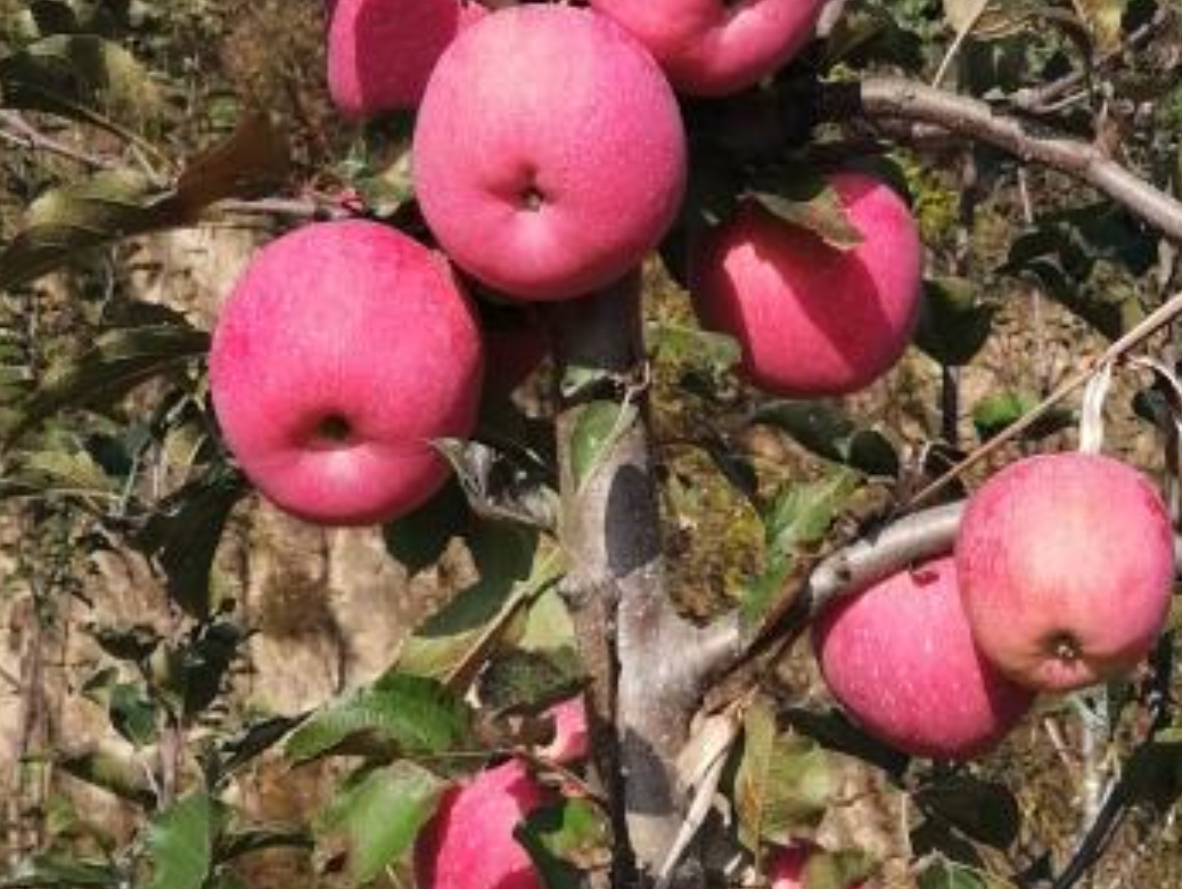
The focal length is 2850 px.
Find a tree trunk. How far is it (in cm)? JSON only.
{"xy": [606, 500], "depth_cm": 77.1}
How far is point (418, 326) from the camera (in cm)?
75.0
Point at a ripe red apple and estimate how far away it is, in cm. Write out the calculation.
Position in the image: (346, 370)
Opposite edges: (333, 524), (356, 223)
Size in pixels = sqrt((356 - 333)^2 + (524 - 223)^2) = 302 px
True size ≈ 8.0 cm
Depth = focal length * true size / size in pixels = 2850 * 8.0 / 302 = 75.5 cm
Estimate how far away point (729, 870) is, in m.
0.780
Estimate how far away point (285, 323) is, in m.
0.743
